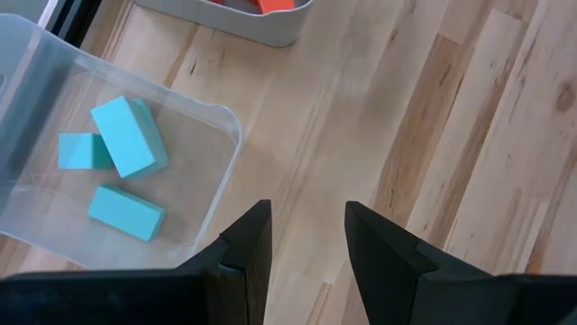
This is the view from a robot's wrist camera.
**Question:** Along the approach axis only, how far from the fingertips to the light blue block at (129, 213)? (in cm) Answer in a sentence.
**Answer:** Projected onto the approach axis, the distance from the fingertips to the light blue block at (129, 213) comes to 13.0 centimetres.

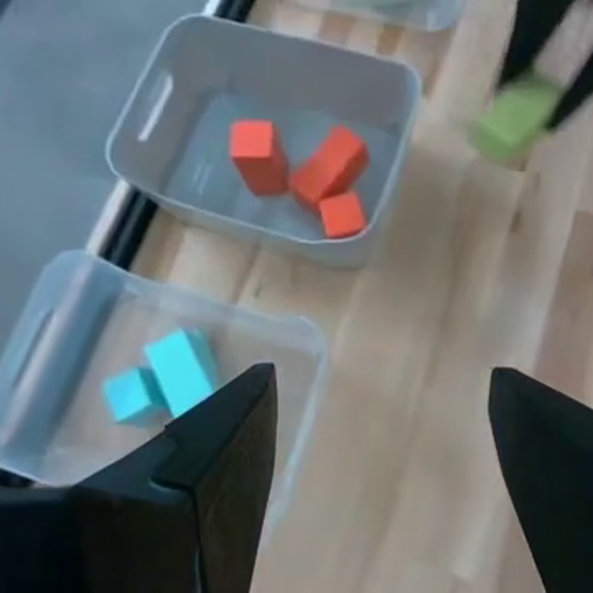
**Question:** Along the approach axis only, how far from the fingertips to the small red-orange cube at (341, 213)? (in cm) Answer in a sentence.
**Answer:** Projected onto the approach axis, the distance from the fingertips to the small red-orange cube at (341, 213) comes to 28.8 centimetres.

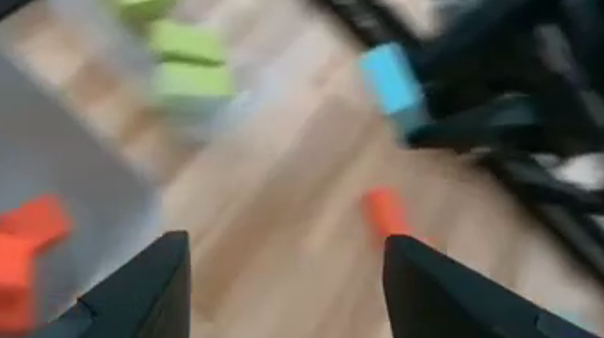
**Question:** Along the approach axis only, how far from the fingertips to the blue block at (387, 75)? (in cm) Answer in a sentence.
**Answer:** Projected onto the approach axis, the distance from the fingertips to the blue block at (387, 75) comes to 17.4 centimetres.

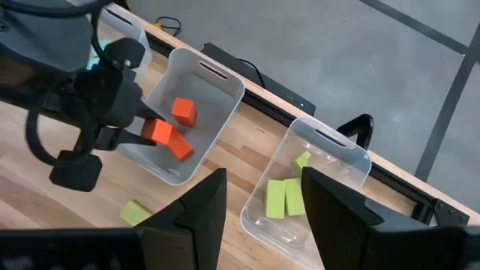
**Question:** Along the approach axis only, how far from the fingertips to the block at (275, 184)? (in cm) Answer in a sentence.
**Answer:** Projected onto the approach axis, the distance from the fingertips to the block at (275, 184) comes to 25.7 centimetres.

